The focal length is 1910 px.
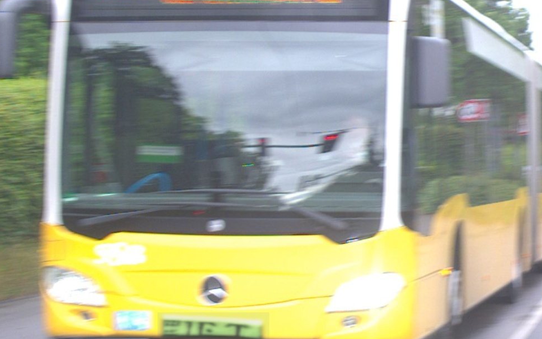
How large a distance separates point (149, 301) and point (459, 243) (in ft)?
8.82

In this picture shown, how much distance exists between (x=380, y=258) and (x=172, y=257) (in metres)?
1.37

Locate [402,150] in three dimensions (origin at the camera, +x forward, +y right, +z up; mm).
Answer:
(13311, 916, 130)

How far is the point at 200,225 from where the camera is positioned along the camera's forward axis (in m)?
12.4

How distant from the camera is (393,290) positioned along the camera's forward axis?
1223 cm

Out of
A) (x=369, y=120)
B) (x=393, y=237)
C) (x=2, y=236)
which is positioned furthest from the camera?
(x=2, y=236)

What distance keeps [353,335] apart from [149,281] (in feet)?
4.58

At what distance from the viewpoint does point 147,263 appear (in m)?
12.6

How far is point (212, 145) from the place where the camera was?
14.4 m

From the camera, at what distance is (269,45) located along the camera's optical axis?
1285 centimetres

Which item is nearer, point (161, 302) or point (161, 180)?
point (161, 302)

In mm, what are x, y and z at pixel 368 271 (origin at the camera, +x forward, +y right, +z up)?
(12282, 627, -651)

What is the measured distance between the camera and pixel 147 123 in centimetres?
1449

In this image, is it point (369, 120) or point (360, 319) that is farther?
point (369, 120)

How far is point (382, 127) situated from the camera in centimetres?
1346

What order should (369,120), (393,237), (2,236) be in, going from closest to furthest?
(393,237) < (369,120) < (2,236)

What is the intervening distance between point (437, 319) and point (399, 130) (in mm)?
1503

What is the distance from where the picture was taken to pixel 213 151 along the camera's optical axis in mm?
14455

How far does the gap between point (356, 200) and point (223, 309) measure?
3.67ft

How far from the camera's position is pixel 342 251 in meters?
12.3

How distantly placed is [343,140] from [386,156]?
1.21 ft

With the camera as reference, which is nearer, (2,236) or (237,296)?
(237,296)

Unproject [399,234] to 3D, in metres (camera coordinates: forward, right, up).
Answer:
(12.32, 0.83, -0.41)
